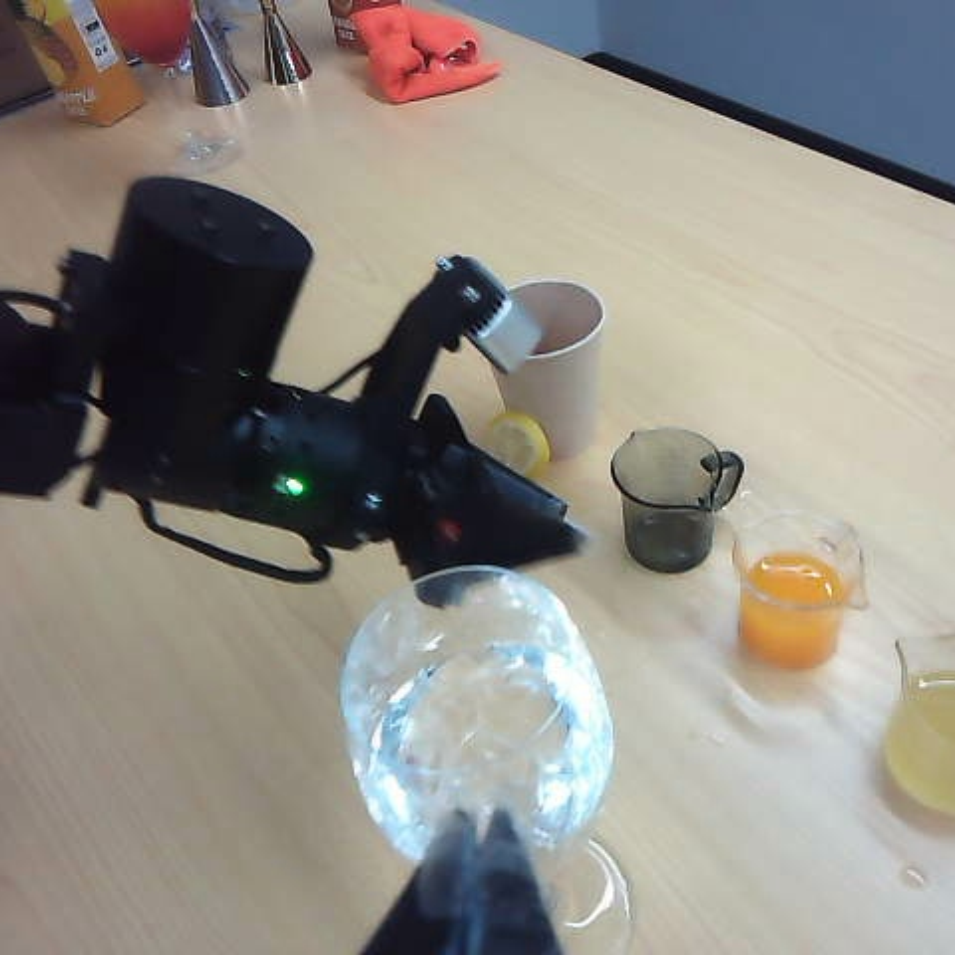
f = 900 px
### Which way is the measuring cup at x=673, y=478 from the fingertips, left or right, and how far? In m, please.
Right: 0.058 metres.

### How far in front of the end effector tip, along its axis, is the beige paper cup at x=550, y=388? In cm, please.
40.1 centimetres.

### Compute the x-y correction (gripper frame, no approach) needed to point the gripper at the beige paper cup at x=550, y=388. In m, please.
Left: 0.010 metres, down: 0.145 metres.

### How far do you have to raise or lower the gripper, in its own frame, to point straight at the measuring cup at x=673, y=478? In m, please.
Down: 0.171 metres.

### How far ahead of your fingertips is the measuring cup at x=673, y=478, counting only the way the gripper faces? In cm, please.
34.8 centimetres.

